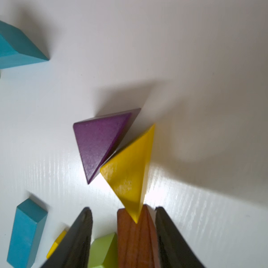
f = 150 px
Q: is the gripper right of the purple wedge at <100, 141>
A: yes
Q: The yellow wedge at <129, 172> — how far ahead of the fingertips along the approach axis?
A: 1.1 centimeters
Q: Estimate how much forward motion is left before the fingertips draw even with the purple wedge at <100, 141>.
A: 2.0 centimeters
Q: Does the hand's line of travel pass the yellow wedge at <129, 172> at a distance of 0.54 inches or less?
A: no
